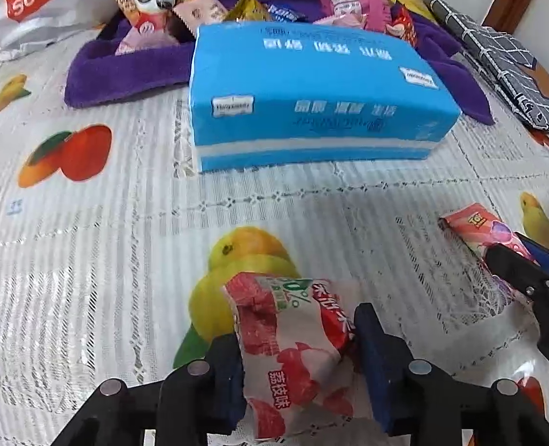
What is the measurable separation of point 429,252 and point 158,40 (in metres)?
0.240

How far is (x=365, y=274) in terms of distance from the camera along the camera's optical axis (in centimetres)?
14.8

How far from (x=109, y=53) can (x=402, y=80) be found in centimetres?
22.6

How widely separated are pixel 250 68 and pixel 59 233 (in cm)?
14.0

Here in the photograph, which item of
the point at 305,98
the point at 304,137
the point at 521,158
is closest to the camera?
the point at 305,98

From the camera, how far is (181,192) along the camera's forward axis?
0.163 metres

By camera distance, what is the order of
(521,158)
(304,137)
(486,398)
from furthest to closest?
(521,158)
(304,137)
(486,398)

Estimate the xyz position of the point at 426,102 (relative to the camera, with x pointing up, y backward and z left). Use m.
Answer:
(0.070, -0.143, -0.084)

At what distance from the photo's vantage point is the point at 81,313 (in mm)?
122

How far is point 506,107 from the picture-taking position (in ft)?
0.873

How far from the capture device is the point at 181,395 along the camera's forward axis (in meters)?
0.066

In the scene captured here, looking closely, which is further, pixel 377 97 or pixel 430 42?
pixel 430 42

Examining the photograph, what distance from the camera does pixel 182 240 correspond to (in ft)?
0.489

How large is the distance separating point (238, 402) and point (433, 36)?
358 mm

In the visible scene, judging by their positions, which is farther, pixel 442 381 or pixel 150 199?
pixel 150 199

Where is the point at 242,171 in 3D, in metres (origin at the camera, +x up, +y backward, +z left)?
(0.030, -0.174, 0.019)

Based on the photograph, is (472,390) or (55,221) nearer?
(472,390)

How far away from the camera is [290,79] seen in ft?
0.434

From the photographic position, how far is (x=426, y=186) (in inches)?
7.26

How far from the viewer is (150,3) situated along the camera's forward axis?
165 millimetres

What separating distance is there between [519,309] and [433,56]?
24.5 centimetres

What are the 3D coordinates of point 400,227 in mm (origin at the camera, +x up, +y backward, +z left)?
(-2, -165, -74)

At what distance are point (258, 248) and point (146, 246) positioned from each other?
2.32 inches
